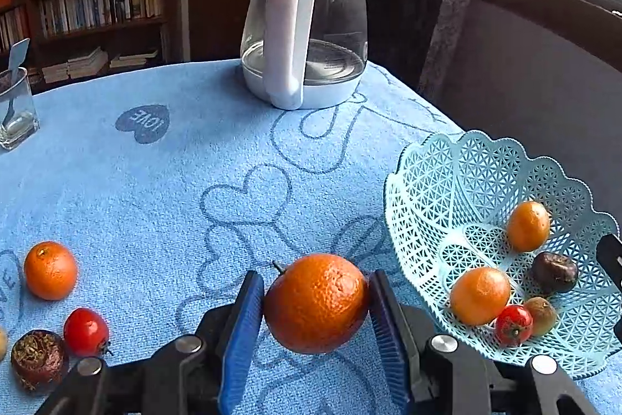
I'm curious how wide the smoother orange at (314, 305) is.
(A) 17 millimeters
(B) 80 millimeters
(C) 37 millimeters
(C)
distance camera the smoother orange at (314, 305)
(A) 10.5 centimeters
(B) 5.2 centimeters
(A)
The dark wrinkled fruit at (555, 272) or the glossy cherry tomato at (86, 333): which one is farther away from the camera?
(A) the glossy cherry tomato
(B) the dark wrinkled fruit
(B)
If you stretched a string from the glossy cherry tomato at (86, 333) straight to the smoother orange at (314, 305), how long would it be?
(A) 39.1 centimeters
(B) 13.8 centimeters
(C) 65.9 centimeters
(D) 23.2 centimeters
(B)
